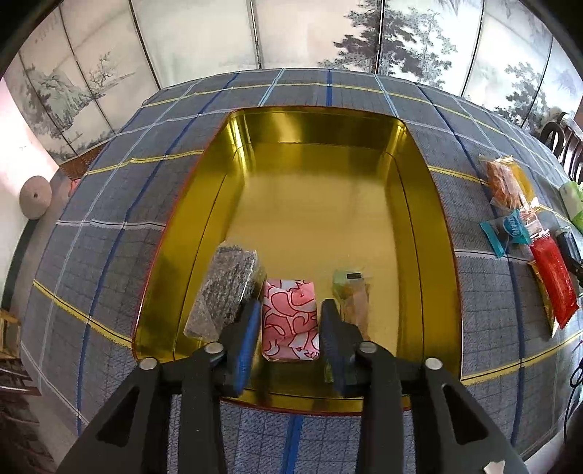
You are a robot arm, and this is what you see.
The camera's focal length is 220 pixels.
farthest of the pink-patterned packet at (x=288, y=321) and the gold tin at (x=204, y=190): The gold tin
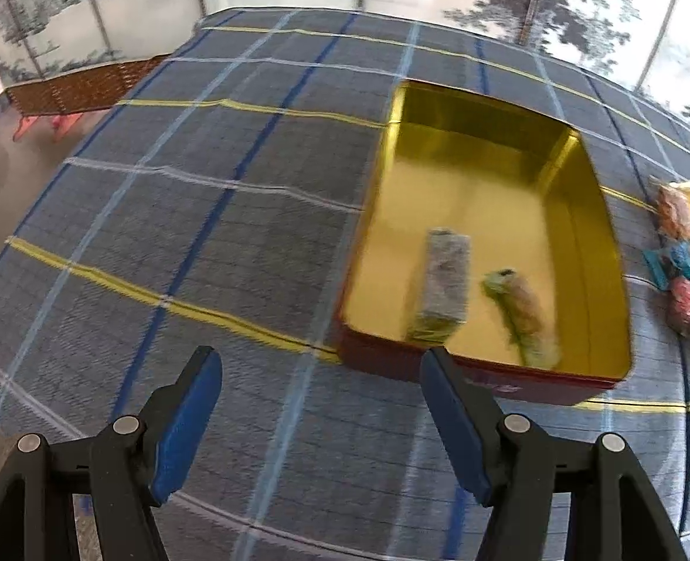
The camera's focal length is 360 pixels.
farthest of the woven bench at (x=82, y=89) and the plaid tablecloth at (x=206, y=189): The woven bench
